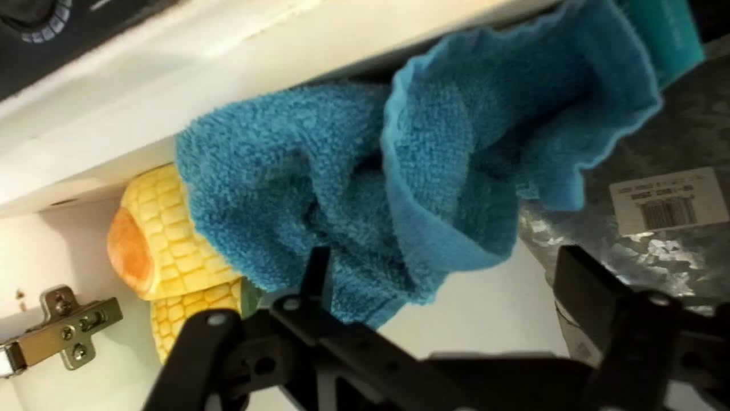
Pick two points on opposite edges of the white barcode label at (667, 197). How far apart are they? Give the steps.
Physical span ≈ 3.1 cm
Opposite edges: (664, 174), (673, 228)
Span in pixels = √((673 - 664)² + (228 - 174)²) = 55 px
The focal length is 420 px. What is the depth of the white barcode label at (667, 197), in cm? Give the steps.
Depth = focal length · physical span / span in pixels = 420 · 3.1 / 55 = 23.7 cm
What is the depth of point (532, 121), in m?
0.15
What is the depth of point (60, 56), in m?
0.13
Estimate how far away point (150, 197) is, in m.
0.21
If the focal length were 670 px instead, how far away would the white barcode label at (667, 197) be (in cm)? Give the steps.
Depth = focal length · physical span / span in pixels = 670 · 3.1 / 55 = 37.8 cm
